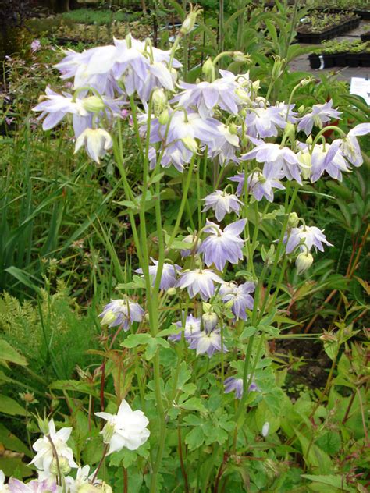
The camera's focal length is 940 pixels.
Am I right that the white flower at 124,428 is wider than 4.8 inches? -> no
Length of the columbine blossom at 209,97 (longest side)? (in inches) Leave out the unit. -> 2.5
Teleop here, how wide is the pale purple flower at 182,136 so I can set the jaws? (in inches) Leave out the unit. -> 2.8
